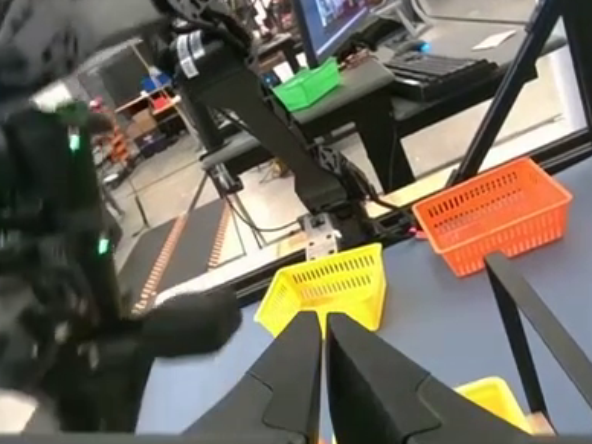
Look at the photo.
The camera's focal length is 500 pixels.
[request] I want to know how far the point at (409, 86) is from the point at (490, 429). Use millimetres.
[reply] 1050 millimeters
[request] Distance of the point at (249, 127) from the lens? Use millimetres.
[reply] 563 millimeters
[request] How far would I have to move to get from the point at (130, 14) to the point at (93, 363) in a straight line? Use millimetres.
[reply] 259 millimeters
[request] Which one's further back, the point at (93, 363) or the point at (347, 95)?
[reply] The point at (347, 95)
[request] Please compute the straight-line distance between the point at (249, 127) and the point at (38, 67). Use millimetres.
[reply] 319 millimeters
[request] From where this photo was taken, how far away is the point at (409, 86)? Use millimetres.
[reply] 1040 millimeters
